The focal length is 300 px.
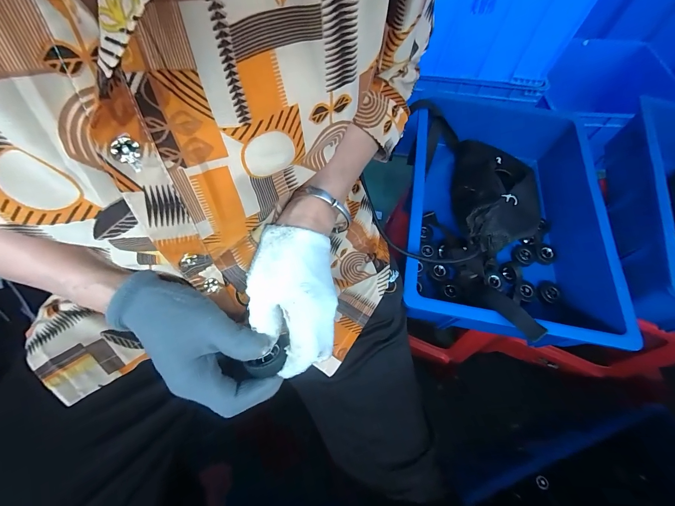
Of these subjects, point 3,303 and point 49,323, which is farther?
point 3,303

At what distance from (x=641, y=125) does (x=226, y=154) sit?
2.486 feet

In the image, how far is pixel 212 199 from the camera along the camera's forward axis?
0.181 metres

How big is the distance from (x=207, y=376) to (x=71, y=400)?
10.9cm

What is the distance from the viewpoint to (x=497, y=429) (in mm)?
815

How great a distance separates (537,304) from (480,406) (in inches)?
18.99

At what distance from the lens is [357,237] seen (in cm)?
37.4

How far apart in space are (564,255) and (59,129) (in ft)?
2.193

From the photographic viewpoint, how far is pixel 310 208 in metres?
0.261

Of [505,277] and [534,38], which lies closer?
[505,277]

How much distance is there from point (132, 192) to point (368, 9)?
0.153 metres

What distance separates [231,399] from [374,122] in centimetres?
26.1

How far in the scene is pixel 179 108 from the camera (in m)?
0.147

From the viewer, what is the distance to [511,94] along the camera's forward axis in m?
1.011

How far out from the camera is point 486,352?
35.32 inches

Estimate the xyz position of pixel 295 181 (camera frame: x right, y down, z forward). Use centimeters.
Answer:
(-3.0, -5.0, 21.4)

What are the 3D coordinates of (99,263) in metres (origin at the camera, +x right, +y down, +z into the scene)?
(-0.186, 0.008, 0.237)

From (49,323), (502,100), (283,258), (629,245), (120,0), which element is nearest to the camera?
(120,0)

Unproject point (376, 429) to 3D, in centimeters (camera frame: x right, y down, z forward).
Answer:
(4.7, 21.4, 36.8)

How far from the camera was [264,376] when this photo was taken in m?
0.247

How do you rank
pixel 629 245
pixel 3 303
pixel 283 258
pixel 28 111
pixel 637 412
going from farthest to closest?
1. pixel 637 412
2. pixel 629 245
3. pixel 3 303
4. pixel 283 258
5. pixel 28 111

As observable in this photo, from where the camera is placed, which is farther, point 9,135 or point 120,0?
point 9,135

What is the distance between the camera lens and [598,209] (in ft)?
1.579
